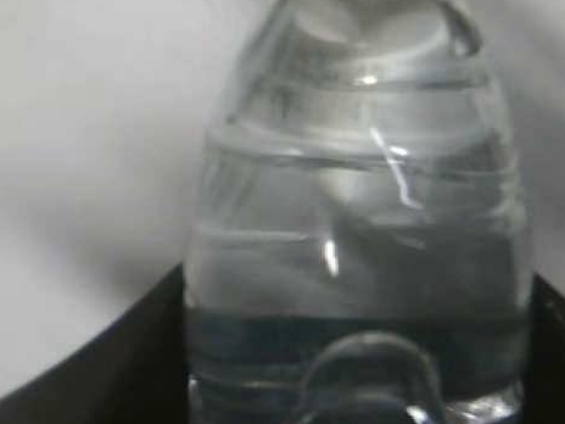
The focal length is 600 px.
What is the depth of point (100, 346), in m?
0.086
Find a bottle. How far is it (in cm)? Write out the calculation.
Location: (393, 96)
Edge pixels: (206, 166), (518, 166)
Size in the image = 518 - 206 = 312 px
Real size ~ 6.5 cm
Depth = focal length * real size / size in the image = 600 * 6.5 / 312 = 12.5 cm
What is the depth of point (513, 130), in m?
0.124
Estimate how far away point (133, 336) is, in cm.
8.8
